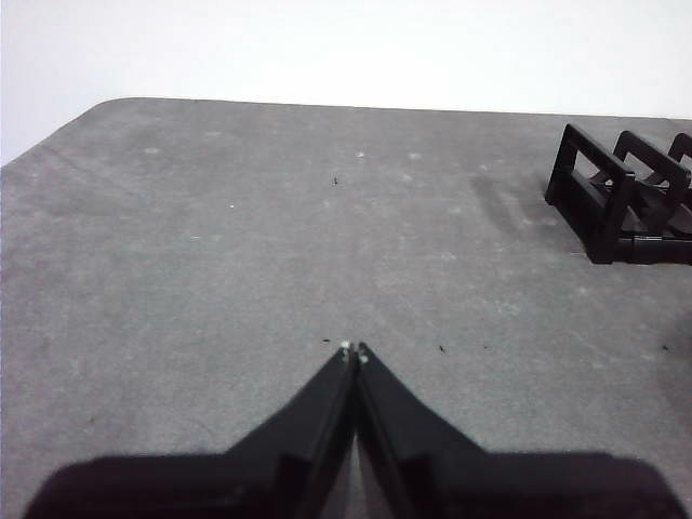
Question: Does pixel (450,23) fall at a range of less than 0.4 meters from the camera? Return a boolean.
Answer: False

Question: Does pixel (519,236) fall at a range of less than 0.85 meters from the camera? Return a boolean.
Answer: True

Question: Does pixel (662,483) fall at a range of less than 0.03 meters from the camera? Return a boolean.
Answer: False

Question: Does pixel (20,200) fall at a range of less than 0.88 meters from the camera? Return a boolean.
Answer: True

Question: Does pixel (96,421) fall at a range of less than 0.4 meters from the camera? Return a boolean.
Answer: True

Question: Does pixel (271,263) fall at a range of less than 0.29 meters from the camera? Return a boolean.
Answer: False

